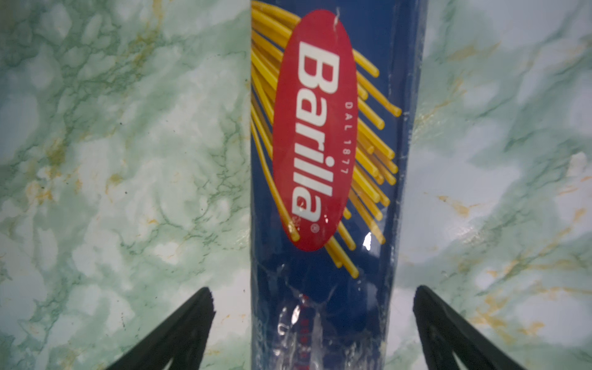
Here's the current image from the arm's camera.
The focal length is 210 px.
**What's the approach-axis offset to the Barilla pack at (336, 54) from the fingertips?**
roughly 1.0 inches

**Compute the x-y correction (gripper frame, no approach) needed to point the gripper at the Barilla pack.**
right 0.4 inches, up 3.6 inches

